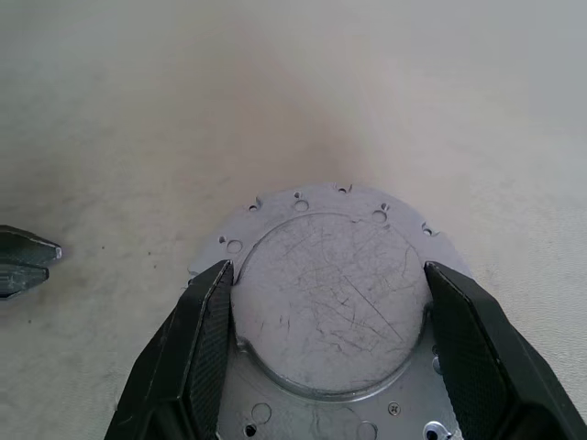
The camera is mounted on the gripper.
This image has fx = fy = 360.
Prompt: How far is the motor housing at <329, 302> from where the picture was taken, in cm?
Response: 9.5 cm

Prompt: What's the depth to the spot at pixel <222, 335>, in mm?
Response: 89 mm

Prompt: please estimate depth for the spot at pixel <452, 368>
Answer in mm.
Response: 82 mm

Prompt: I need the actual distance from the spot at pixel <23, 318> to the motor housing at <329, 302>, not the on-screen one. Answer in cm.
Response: 11.5 cm

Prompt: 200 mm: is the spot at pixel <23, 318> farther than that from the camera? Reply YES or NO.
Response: NO

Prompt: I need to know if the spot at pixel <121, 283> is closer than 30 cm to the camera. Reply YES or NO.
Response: YES

